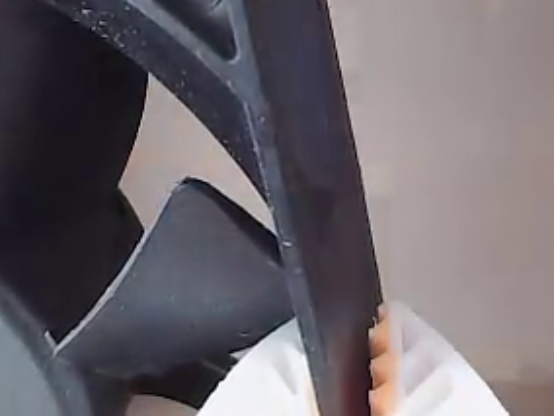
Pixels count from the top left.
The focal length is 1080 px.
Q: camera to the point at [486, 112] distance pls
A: ~200 mm.
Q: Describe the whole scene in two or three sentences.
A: A close-up shows part of a black plastic fan, with its curved blades and the edge of its frame in view. A white piece with an orange ridged part sits at the bottom, against the frame. The background is a plain, blurry greyish-brown surface.
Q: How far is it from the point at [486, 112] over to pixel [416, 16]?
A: ~22 mm.
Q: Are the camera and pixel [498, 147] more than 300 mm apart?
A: No.
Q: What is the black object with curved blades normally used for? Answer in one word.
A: Cooling
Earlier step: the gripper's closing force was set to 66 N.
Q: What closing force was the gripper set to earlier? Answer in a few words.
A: 66 N
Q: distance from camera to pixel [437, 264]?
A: ~212 mm.
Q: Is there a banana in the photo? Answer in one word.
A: No
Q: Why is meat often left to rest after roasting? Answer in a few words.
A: To keep it juicy
